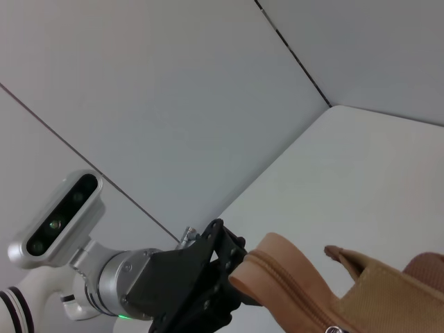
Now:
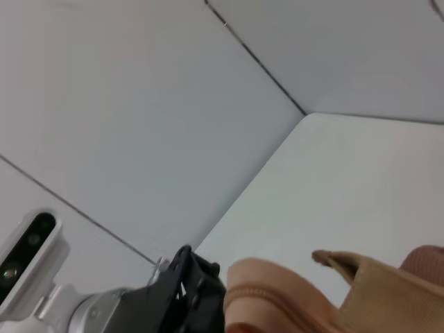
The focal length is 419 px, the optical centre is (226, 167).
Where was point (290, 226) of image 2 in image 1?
[303, 213]
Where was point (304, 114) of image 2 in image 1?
[329, 105]
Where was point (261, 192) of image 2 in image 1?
[278, 177]
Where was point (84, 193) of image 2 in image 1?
[111, 161]
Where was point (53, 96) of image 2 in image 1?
[90, 65]
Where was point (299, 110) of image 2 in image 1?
[324, 101]
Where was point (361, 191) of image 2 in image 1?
[376, 187]
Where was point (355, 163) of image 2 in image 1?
[374, 159]
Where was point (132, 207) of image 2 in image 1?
[153, 179]
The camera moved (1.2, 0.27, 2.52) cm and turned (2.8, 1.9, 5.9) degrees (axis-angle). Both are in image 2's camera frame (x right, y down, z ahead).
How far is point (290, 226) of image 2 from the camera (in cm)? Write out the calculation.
Same point in image 1: (303, 213)
Lens distortion: small
Without the rotation = (303, 213) rotated by (-2.8, -1.9, -5.9) degrees = (295, 226)
Shift in x = 295 - 290 = 5 px, too small to triangulate
Estimated depth ~ 62.0 cm
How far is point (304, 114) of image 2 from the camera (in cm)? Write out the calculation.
Same point in image 1: (329, 105)
Lens distortion: small
Without the rotation = (329, 105) rotated by (-2.8, -1.9, -5.9) degrees = (308, 117)
Shift in x = 308 - 304 = 4 px, too small to triangulate
Estimated depth ~ 82.1 cm
